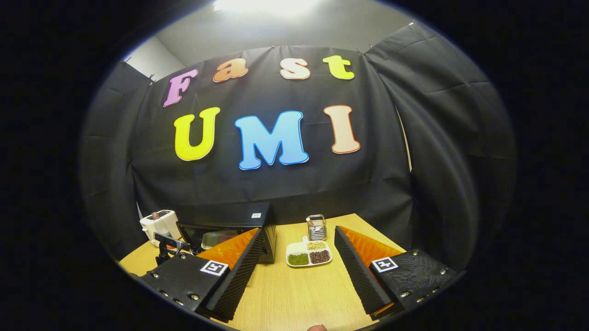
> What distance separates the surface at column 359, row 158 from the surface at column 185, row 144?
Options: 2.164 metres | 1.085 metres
1.085 metres
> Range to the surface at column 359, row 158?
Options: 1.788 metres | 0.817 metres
0.817 metres
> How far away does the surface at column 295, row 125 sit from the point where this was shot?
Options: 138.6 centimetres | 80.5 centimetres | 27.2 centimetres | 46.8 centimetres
80.5 centimetres
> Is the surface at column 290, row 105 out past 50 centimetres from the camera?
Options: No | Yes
Yes
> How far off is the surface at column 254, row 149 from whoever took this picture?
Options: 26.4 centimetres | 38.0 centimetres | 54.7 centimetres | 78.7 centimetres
78.7 centimetres
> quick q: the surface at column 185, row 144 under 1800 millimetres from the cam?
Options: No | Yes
Yes
